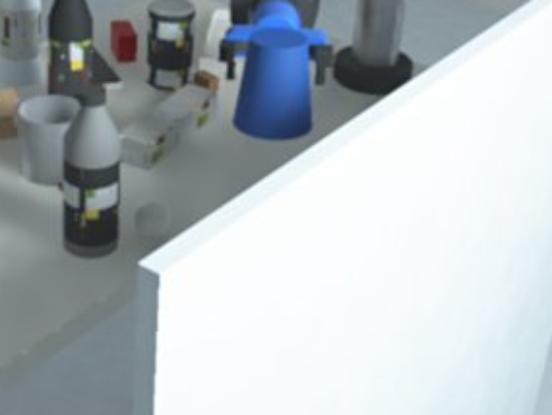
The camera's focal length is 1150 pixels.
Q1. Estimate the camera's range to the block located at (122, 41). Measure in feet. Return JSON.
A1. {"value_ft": 5.5}

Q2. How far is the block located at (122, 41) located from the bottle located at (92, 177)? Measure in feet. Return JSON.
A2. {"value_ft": 1.7}

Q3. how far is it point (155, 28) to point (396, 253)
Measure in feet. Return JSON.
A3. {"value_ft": 1.9}

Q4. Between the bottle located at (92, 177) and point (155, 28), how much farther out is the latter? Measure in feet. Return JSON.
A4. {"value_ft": 1.3}

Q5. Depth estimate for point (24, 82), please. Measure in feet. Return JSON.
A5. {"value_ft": 5.3}

